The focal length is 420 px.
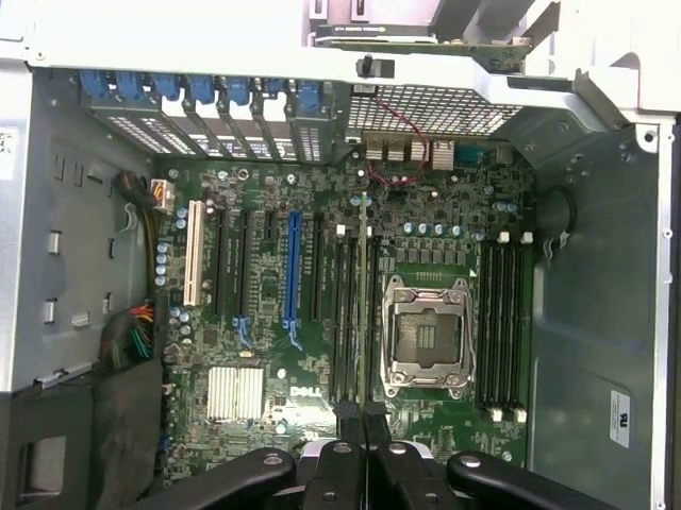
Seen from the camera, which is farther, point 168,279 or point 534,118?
point 168,279

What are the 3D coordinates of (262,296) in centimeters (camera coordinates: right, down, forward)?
(-6.5, 3.1, 35.5)

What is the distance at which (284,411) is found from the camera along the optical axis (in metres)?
0.35

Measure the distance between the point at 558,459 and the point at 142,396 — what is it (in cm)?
30.8

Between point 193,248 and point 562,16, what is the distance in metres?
0.31

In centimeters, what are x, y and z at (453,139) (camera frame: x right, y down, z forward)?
(9.1, -9.6, 33.2)

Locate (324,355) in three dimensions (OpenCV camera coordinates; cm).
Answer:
(-1.3, 8.1, 35.4)

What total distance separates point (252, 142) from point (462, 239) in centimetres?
19.0

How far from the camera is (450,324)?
356mm

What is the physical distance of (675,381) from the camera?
0.690ft

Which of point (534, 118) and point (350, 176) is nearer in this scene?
point (534, 118)

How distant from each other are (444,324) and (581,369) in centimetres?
10.6

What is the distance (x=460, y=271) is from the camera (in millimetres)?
360

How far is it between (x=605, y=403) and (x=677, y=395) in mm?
57

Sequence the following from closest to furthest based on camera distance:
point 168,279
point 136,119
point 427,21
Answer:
1. point 136,119
2. point 168,279
3. point 427,21

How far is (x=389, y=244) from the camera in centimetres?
35.9

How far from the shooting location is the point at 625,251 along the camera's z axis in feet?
0.79

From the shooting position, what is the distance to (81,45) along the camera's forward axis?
0.21 meters

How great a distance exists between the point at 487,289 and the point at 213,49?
276 mm

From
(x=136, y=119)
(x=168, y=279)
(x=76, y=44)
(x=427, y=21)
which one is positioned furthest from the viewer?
(x=427, y=21)

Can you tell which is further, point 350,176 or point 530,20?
point 530,20

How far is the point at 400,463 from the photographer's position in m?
0.09

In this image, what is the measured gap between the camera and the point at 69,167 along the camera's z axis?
243 mm
